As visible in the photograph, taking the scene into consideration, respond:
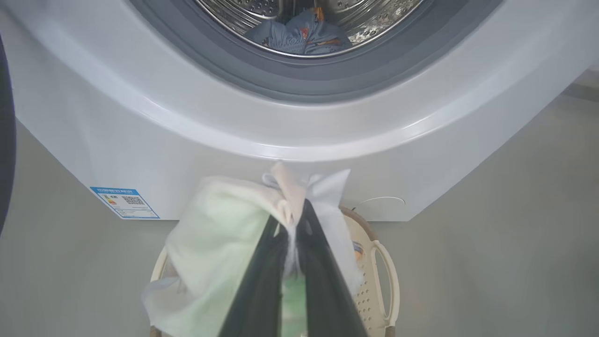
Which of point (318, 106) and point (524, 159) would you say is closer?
point (318, 106)

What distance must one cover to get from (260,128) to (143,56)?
129mm

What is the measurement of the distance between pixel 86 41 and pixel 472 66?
1.127 feet

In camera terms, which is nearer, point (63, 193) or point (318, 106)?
point (318, 106)

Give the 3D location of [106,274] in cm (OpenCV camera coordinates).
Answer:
(-32.0, 18.7, 37.1)

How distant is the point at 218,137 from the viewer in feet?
0.88

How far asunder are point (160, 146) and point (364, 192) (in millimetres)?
310

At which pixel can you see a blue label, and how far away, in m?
(124, 201), 0.359 m

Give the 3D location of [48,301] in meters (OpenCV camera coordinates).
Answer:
(-0.393, 0.218, 0.335)

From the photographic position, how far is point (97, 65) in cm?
18.6

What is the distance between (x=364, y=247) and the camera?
1.167 feet

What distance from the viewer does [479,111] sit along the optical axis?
25.5cm

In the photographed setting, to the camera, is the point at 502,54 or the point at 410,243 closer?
the point at 502,54

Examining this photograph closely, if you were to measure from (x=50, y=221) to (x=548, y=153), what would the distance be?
1.34 metres

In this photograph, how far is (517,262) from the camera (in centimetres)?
48.6

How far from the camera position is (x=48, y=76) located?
0.18 metres

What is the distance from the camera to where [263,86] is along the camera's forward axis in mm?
228

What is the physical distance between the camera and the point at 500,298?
43.5 cm
